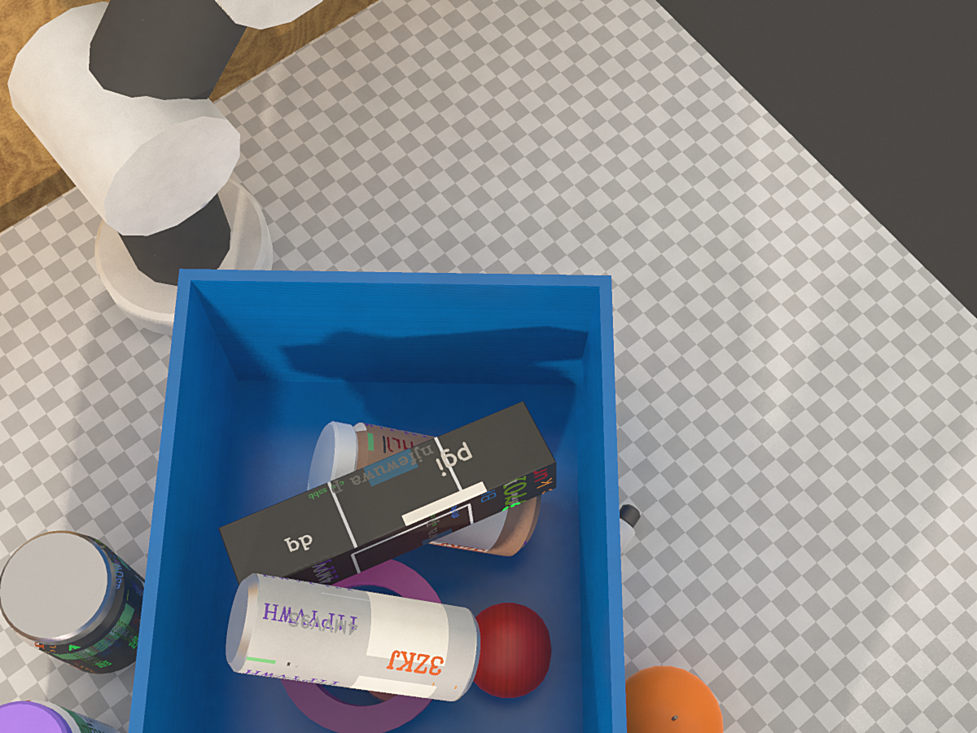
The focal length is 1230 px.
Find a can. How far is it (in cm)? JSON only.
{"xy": [352, 638], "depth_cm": 66.4}
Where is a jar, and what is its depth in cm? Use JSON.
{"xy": [73, 601], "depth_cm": 71.8}
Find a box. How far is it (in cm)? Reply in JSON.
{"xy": [396, 502], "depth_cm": 71.8}
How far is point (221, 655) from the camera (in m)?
0.821
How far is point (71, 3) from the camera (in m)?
0.852
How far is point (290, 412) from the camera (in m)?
0.886
